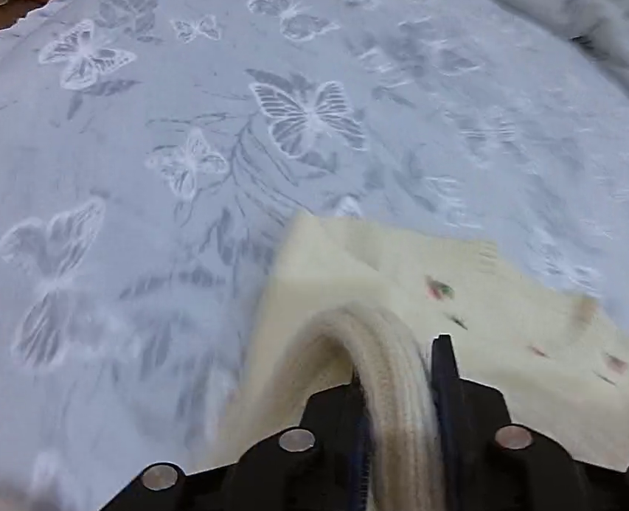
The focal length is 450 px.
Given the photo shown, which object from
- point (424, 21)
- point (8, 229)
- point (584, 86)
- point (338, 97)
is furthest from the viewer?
point (584, 86)

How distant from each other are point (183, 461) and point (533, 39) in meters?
1.037

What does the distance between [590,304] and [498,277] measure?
0.131 metres

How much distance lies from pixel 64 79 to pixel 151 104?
0.103m

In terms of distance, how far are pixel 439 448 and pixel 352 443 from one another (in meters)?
0.018

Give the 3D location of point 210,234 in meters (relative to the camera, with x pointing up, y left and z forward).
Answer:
(0.016, 0.082, 0.354)

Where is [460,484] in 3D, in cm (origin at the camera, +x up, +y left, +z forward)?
(-4.0, -2.4, 7.0)

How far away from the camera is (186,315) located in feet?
1.037

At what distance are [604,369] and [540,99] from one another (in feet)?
1.666

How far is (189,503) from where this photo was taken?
7.2 cm

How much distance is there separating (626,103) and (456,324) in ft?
3.118

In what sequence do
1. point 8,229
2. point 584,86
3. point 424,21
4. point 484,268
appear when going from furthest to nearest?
point 584,86, point 424,21, point 484,268, point 8,229

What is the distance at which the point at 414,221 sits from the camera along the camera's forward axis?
0.432 metres

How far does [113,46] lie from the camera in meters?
0.424

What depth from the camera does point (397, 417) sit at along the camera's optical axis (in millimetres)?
89

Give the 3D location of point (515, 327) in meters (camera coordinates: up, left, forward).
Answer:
(-0.067, -0.180, 0.382)

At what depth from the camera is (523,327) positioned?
38.7 cm

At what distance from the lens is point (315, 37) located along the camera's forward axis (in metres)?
0.548

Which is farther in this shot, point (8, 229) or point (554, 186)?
point (554, 186)

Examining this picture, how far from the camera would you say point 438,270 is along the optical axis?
0.388 m

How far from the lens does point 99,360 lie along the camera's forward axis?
279 mm

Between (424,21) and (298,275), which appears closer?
(298,275)

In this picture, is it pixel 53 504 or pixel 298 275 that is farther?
pixel 298 275
